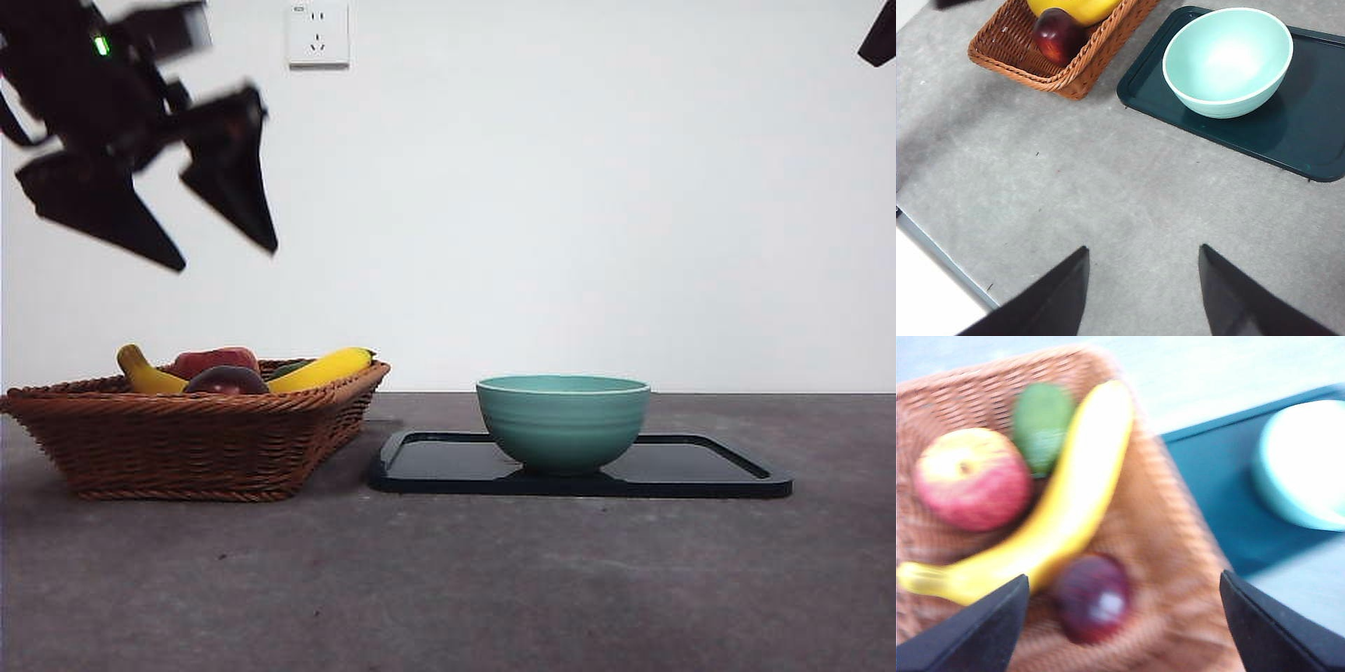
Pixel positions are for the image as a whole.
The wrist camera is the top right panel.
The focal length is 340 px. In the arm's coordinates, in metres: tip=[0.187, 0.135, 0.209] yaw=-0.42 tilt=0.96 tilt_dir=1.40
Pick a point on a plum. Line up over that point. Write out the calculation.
Plum: pixel (1057, 37)
Spot straight below the gripper: (1217, 326)
Error right in the picture ≈ -0.145 m
Error up in the picture ≈ 0.312 m
Picture right, in the arm's axes = (cos(yaw), sin(yaw)) = (cos(-0.42), sin(-0.42)) = (0.913, -0.408)
Picture up, in the arm's axes = (-sin(yaw), cos(yaw)) = (0.408, 0.913)
Move = error right × picture right + error up × picture up = -0.145 × (0.913, -0.408) + 0.312 × (0.408, 0.913) = (-0.005, 0.344) m
Goal = tip + move = (0.187, 0.135) + (-0.005, 0.344) = (0.182, 0.479) m
Length of the move = √((-0.005)² + 0.344²) = 0.344 m
Lined up before moving (within 0.02 m)? 0.344 ≥ 0.02, so no
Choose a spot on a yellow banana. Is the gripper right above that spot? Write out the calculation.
Yellow banana: pixel (1077, 6)
Spot straight below the gripper: (1217, 326)
Error right in the picture ≈ -0.132 m
Error up in the picture ≈ 0.378 m
Picture right, in the arm's axes = (cos(yaw), sin(yaw)) = (cos(-0.42), sin(-0.42)) = (0.913, -0.408)
Picture up, in the arm's axes = (-sin(yaw), cos(yaw)) = (0.408, 0.913)
Move = error right × picture right + error up × picture up = -0.132 × (0.913, -0.408) + 0.378 × (0.408, 0.913) = (0.034, 0.399) m
Goal = tip + move = (0.187, 0.135) + (0.034, 0.399) = (0.221, 0.534) m
Length of the move = √(0.034² + 0.399²) = 0.400 m
Lined up (within 0.02 m)? 0.400 ≥ 0.02, so no
